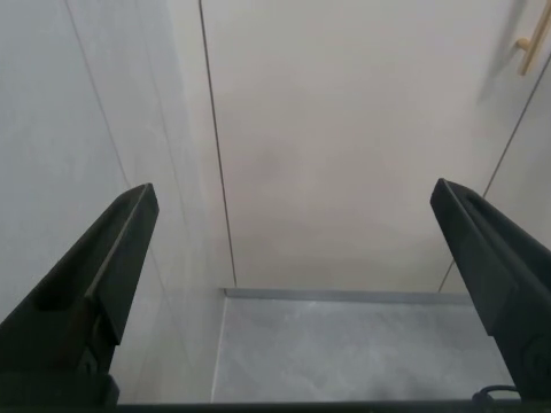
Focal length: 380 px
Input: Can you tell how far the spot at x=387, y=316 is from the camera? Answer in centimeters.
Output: 81.3
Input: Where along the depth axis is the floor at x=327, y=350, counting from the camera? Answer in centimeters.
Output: 76.1
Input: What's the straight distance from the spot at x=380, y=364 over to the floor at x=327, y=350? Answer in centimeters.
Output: 10.7
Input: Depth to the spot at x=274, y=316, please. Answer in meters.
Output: 0.805
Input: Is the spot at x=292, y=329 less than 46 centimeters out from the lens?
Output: Nope
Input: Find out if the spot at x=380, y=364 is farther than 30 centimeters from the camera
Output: Yep
